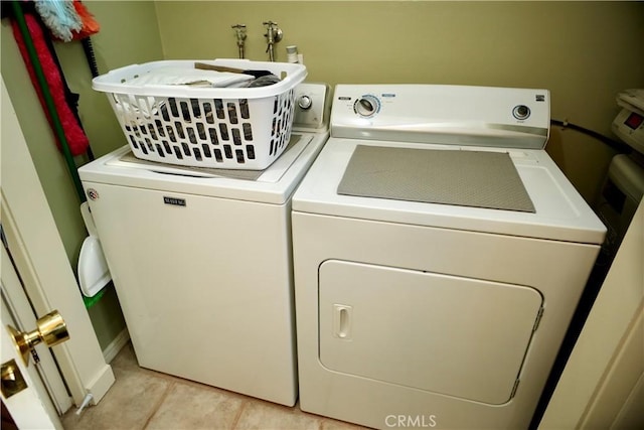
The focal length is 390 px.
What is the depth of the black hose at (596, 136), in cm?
153.4
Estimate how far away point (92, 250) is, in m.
1.403
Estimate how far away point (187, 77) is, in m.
1.172
